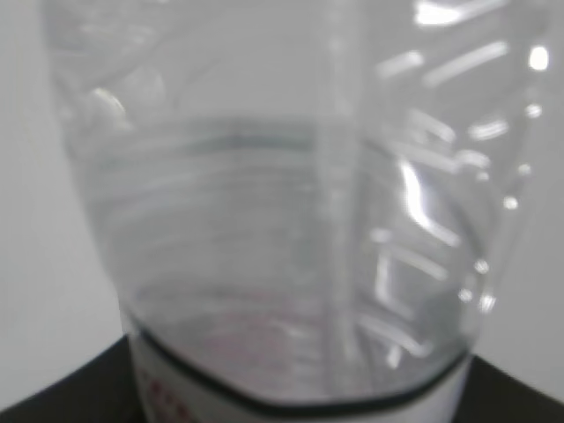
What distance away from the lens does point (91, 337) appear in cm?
36.7

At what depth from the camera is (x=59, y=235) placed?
1.170ft

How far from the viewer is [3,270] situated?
1.038ft

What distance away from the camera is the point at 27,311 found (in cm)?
34.1

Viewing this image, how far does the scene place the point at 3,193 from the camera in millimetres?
328

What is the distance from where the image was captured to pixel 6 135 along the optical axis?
0.328 meters

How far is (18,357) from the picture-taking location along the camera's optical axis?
1.069 feet

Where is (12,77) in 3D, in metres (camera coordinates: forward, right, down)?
(0.338, -0.210, -0.092)

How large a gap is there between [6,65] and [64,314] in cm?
20.0

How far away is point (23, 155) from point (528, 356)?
0.414 metres

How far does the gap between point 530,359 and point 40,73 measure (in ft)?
1.480

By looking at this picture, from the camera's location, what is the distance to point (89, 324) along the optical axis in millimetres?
365

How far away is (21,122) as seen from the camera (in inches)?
13.67

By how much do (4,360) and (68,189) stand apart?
5.25 inches

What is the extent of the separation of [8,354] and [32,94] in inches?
8.05

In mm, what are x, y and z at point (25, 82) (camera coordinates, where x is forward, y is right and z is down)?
(354, -209, -92)

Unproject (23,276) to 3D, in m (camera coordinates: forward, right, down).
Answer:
(0.338, -0.202, 0.063)
